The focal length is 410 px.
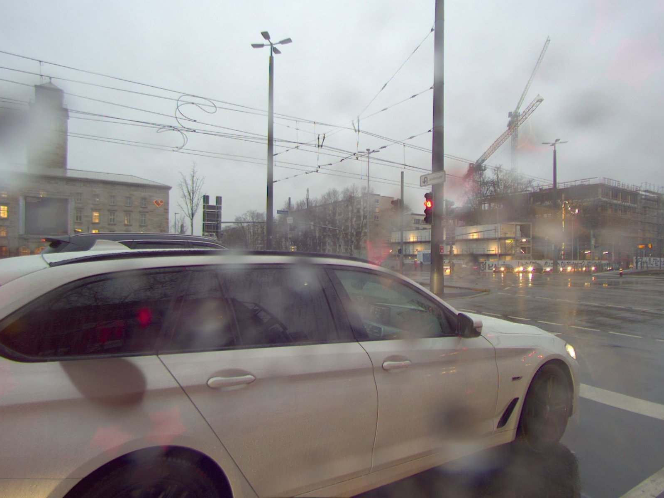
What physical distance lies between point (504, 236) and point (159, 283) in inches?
3242

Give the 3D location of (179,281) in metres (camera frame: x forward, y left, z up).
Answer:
(1.99, 0.76, -0.15)

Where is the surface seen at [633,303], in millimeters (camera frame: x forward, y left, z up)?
(12233, -8709, -1521)

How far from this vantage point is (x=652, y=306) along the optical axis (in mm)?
11610

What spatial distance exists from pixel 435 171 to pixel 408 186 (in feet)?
3.79

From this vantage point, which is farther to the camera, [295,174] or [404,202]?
[295,174]

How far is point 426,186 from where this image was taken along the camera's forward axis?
15.0 meters

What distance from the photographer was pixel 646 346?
6737 millimetres

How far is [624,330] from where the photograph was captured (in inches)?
319

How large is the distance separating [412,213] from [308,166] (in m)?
9.46

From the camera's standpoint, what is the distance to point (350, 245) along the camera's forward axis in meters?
55.5

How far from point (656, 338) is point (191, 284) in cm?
881

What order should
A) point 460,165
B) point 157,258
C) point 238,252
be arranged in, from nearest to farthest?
1. point 157,258
2. point 238,252
3. point 460,165

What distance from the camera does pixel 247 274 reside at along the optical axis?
218 cm

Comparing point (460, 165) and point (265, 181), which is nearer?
point (460, 165)

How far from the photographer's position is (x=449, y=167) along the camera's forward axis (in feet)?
47.9

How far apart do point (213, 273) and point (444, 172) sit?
13443 millimetres

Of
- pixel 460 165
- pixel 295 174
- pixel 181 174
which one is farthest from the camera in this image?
pixel 295 174

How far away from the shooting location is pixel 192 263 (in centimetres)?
198

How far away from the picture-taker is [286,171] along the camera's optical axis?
75.8 ft

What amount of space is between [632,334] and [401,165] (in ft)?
29.9

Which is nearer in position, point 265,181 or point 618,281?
point 265,181

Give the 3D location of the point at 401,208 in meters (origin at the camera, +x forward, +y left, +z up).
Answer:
(16.43, -2.76, 1.56)
